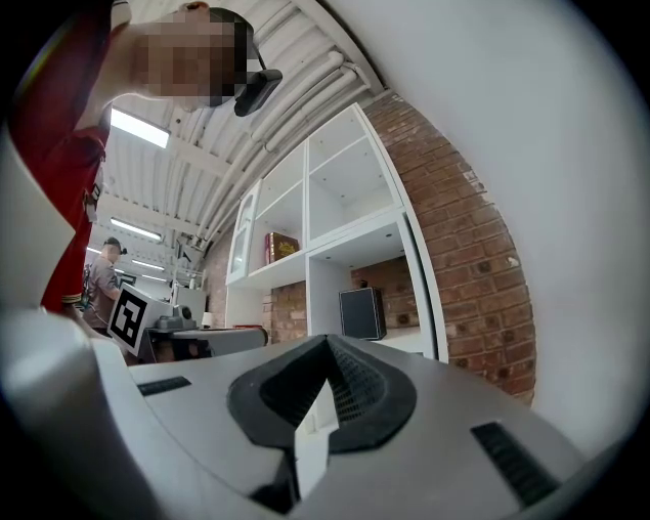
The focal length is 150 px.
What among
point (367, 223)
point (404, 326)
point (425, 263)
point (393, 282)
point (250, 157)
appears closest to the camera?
point (425, 263)

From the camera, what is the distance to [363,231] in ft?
1.126

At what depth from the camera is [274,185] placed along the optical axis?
37.50 inches

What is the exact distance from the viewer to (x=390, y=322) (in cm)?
54.2

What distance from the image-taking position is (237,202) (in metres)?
1.892

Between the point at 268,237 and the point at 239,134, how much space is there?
1.601m

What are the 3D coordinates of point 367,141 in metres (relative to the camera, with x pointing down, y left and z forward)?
(-0.396, -0.144, 0.431)

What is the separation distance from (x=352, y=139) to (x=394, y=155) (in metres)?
0.239

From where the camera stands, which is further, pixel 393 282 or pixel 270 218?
pixel 270 218

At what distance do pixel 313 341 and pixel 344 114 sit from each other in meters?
0.870

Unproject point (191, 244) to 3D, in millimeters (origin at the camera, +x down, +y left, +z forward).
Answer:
(-350, 3060, 2914)

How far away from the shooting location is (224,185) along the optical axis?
1586mm

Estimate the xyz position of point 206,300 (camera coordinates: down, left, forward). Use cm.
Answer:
(78.0, 226.1, 249.3)

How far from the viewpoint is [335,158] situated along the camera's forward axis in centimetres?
49.5

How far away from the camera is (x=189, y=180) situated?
1.800 meters

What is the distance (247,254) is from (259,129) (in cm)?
117.6

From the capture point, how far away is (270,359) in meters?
0.068

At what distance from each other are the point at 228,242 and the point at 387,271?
8.043 ft

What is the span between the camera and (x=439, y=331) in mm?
206

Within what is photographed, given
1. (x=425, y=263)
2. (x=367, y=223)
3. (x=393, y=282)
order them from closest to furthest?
(x=425, y=263) < (x=367, y=223) < (x=393, y=282)

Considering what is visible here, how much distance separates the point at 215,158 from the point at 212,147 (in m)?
0.144

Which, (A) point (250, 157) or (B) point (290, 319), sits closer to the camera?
(B) point (290, 319)

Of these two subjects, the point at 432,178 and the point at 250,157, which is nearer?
the point at 432,178
